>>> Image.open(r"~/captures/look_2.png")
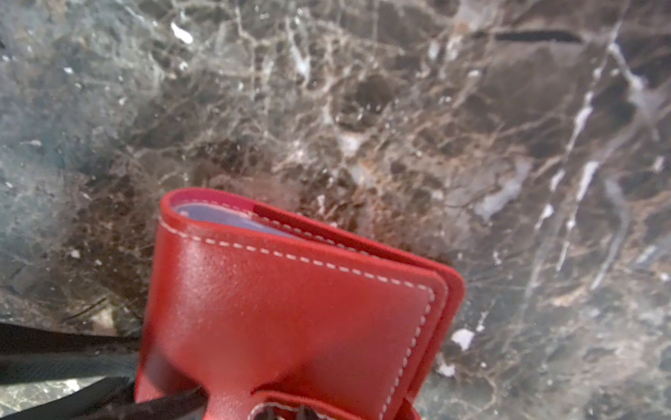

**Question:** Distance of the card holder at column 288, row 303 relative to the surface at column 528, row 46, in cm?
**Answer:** 7

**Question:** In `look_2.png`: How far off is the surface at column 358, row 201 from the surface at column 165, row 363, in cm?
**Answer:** 7

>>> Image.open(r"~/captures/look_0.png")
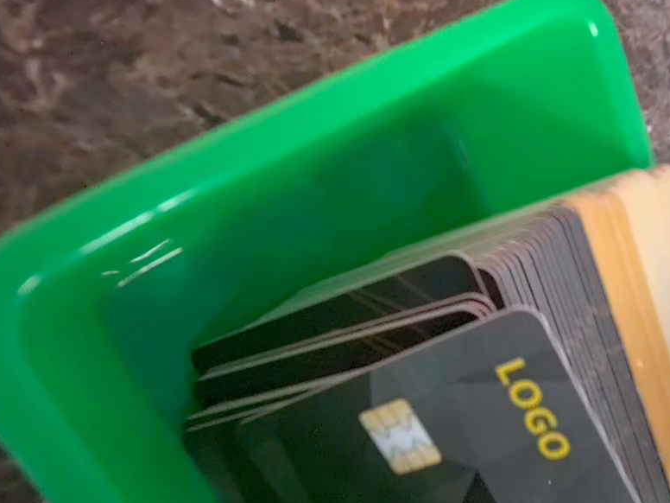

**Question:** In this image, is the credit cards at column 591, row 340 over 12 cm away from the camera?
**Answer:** no

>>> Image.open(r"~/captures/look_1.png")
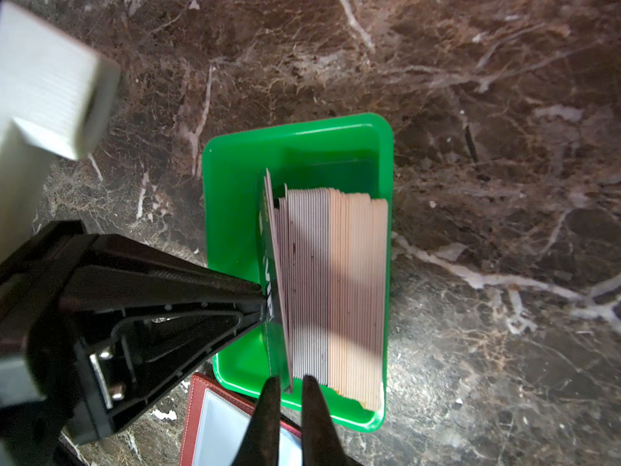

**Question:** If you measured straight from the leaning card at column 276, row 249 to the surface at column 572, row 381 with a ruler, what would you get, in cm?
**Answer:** 15

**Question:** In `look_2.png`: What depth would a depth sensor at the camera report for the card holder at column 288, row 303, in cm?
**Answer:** 8

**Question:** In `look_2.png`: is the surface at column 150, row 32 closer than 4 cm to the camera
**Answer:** no

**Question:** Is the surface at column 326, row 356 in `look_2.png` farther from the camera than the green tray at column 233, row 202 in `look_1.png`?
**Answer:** no

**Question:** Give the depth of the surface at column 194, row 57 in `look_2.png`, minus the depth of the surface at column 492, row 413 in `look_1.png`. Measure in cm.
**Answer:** -5

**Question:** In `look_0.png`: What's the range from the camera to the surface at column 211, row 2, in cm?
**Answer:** 11

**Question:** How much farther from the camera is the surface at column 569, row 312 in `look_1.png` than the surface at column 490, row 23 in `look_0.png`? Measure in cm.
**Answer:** 4

